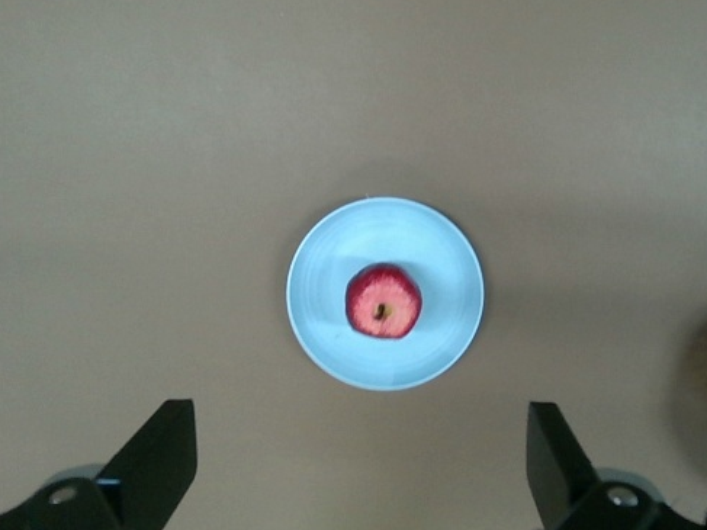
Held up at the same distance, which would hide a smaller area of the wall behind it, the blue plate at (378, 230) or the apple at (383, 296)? The apple
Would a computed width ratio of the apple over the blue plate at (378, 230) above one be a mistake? Yes
